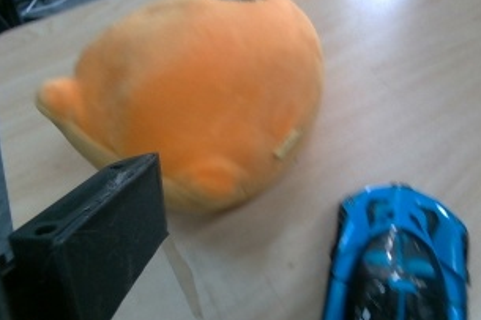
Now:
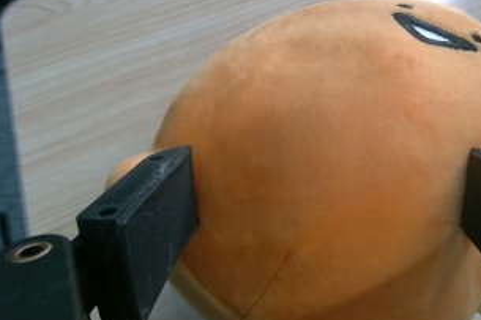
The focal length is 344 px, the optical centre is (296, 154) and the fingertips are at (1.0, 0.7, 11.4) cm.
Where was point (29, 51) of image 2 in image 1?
[6, 68]
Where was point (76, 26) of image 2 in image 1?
[41, 47]
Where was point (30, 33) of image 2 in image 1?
[8, 56]
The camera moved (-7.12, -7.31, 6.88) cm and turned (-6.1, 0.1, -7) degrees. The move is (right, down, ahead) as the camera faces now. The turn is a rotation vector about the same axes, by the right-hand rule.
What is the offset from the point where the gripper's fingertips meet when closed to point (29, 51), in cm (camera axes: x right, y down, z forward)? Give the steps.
In image 1: (6, 68)
Lens distortion: small
Without the rotation = (6, 68) rotated by (6.1, -0.1, 7) degrees = (9, -9)
Parallax in y = -9 − 51 = -60 px
Pixels from centre = -9 − 154 = -163 px
Depth = (focal length × move down − pixels from centre × move ahead) / parallax = (344 × (-7.31) − (-163) × 6.88) / (-60) = (-2514.64 − (-1121.44)) / (-60) = -1393.2 / (-60) = 23.2 cm
Right of the camera ≈ -18.3 cm
Down from the camera ≈ -7.1 cm
Offset = (right, down, depth) − fingertips = (-18.3, -7.1, 23.2) − (1.0, 0.7, 11.4) = (-19.3, -7.8, 11.8) cm
Between the fingers? no
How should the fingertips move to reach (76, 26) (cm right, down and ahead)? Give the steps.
In image 1: (41, 47)
Lens distortion: small
Without the rotation = (41, 47) rotated by (6.1, -0.1, 7) degrees = (46, -27)
Parallax in y = -27 − 26 = -53 px
Pixels from centre = -27 − 154 = -181 px
Depth = (focal length × move down − pixels from centre × move ahead) / parallax = (344 × (-7.31) − (-181) × 6.88) / (-53) = (-2514.64 − (-1245.28)) / (-53) = -1269.36 / (-53) = 24.0 cm
Right of the camera ≈ -15.5 cm
Down from the camera ≈ -9.1 cm
Offset = (right, down, depth) − fingertips = (-15.5, -9.1, 24.0) − (1.0, 0.7, 11.4) = (-16.5, -9.8, 12.6) cm
Between the fingers? no
